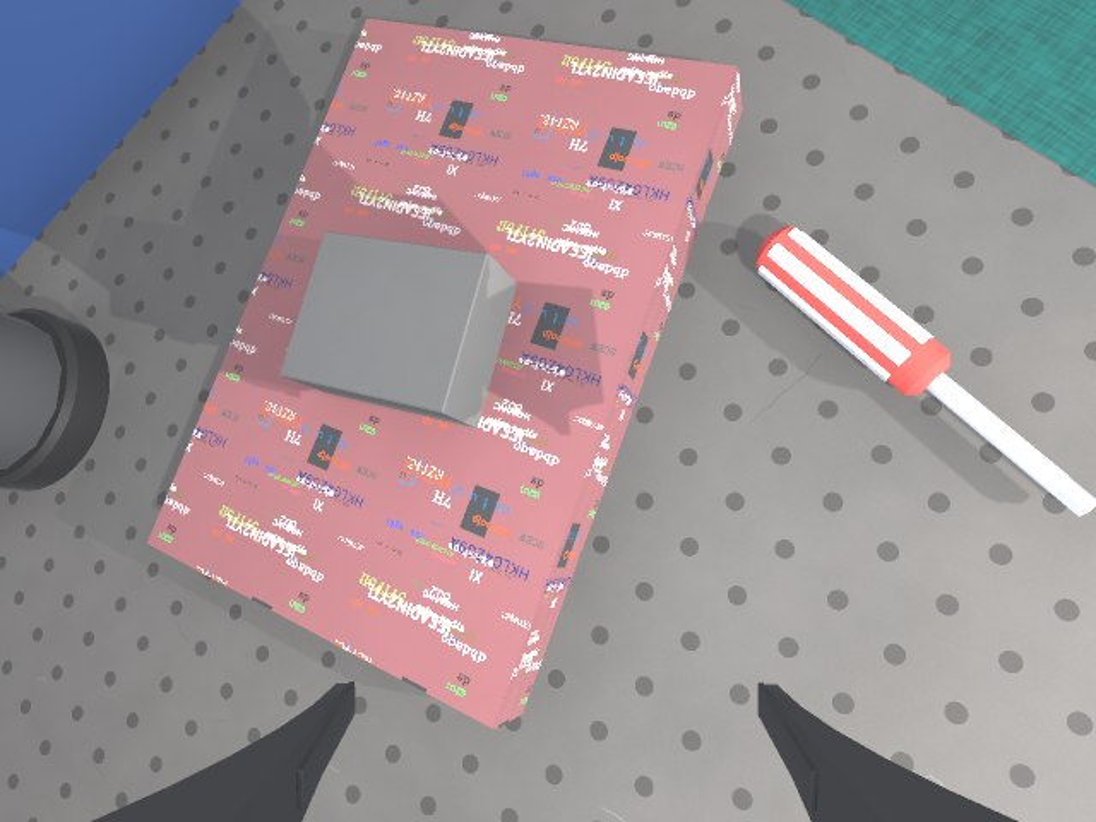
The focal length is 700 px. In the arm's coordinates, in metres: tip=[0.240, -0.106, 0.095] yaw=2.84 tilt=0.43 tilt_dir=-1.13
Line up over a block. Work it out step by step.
Block: pixel (401, 326)
Where the gripper would land: (665, 630)
Error right in the image ~ -0.077 m
Error up in the image ~ 0.102 m
Image right, in the arm's axes = (cos(yaw), sin(yaw)) = (cos(2.84), sin(2.84)) = (-0.955, 0.297)
Image up, in the arm's axes = (-sin(yaw), cos(yaw)) = (-0.297, -0.955)
Move = error right * image right + error up * image up = -0.077 * (-0.955, 0.297) + 0.102 * (-0.297, -0.955) = (0.043, -0.120) m
Target = tip + move = (0.240, -0.106) + (0.043, -0.120) = (0.283, -0.226) m
Distance to move = sqrt(0.043**2 + (-0.120)**2) = 0.127 m
Lined up before the move (within 0.02 m)? 0.127 >= 0.02, so no
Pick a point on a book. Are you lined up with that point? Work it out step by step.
Book: pixel (420, 495)
Where the gripper would land: (665, 630)
Error right in the image ~ -0.083 m
Error up in the image ~ 0.048 m
Image right, in the arm's axes = (cos(yaw), sin(yaw)) = (cos(2.84), sin(2.84)) = (-0.955, 0.297)
Image up, in the arm's axes = (-sin(yaw), cos(yaw)) = (-0.297, -0.955)
Move = error right * image right + error up * image up = -0.083 * (-0.955, 0.297) + 0.048 * (-0.297, -0.955) = (0.065, -0.070) m
Target = tip + move = (0.240, -0.106) + (0.065, -0.070) = (0.305, -0.176) m
Distance to move = sqrt(0.065**2 + (-0.070)**2) = 0.096 m
Lined up (within 0.02 m)? 0.096 >= 0.02, so no
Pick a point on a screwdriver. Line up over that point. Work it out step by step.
Screwdriver: pixel (894, 346)
Where the gripper would land: (665, 630)
Error right in the image ~ 0.078 m
Error up in the image ~ 0.089 m
Image right, in the arm's axes = (cos(yaw), sin(yaw)) = (cos(2.84), sin(2.84)) = (-0.955, 0.297)
Image up, in the arm's axes = (-sin(yaw), cos(yaw)) = (-0.297, -0.955)
Move = error right * image right + error up * image up = 0.078 * (-0.955, 0.297) + 0.089 * (-0.297, -0.955) = (-0.101, -0.062) m
Target = tip + move = (0.240, -0.106) + (-0.101, -0.062) = (0.139, -0.168) m
Distance to move = sqrt((-0.101)**2 + (-0.062)**2) = 0.119 m
Lined up before the move (within 0.02 m)? 0.119 >= 0.02, so no
